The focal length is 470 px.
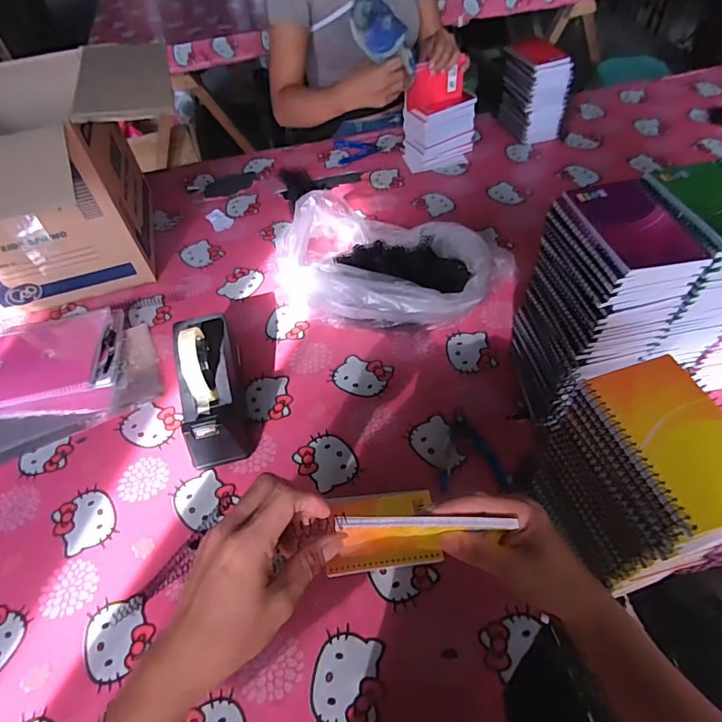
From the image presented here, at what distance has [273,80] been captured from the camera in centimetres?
105.6

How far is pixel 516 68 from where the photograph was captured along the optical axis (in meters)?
1.05

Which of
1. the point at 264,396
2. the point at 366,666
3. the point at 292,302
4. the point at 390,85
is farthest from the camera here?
the point at 390,85

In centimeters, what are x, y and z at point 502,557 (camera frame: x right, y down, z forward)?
(10.5, 14.6, 35.1)

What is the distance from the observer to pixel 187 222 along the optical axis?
102.5 cm

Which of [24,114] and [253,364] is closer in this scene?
[253,364]

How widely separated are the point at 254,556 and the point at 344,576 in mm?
283

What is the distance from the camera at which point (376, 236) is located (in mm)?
905

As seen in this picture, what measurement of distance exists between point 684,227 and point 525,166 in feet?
2.29

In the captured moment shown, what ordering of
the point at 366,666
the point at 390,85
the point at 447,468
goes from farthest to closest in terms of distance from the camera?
1. the point at 390,85
2. the point at 447,468
3. the point at 366,666

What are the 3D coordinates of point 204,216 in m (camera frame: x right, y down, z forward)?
(-0.341, -0.315, 1.033)

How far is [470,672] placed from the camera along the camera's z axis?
48.8 centimetres

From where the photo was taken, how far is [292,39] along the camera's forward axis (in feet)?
3.33

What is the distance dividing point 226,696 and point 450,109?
110.0 centimetres

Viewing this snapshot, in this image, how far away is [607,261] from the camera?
44.5cm

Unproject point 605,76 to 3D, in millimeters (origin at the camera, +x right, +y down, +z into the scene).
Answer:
(1048, -1223, 2029)

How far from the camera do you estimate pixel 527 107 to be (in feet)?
3.50

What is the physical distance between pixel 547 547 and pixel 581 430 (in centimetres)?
10.9

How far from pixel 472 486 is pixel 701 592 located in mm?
258

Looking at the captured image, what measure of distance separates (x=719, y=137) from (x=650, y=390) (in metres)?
1.06

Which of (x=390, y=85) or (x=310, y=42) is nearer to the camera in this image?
(x=390, y=85)

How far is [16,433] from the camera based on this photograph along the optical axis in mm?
715

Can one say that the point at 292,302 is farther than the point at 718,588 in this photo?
Yes
